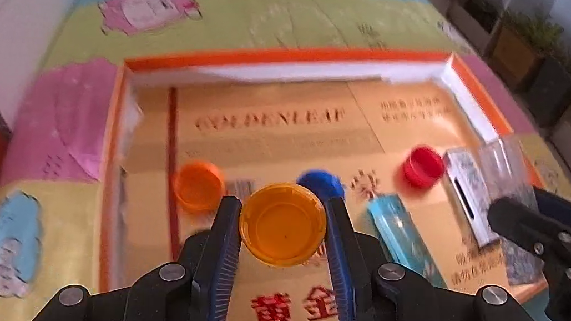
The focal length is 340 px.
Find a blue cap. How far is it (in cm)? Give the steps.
Pixel: (323, 184)
Endpoints: (306, 172), (342, 198)
Size in the image = sqrt((342 - 306)**2 + (198 - 172)**2) = 44 px
Actual size ~ 2.7 cm
Distance = focal length * actual size / size in the image = 340 * 2.7 / 44 = 20.9 cm
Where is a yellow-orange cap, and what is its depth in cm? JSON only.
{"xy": [283, 217], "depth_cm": 11.6}
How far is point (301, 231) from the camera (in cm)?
11.5
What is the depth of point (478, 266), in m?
0.190
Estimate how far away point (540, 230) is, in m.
0.114
